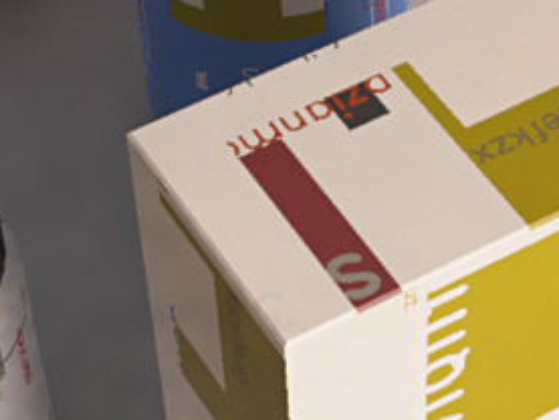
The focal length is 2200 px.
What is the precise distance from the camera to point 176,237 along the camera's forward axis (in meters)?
0.43

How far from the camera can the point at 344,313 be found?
397 mm

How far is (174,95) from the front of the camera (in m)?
0.67

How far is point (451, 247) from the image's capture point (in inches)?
16.00
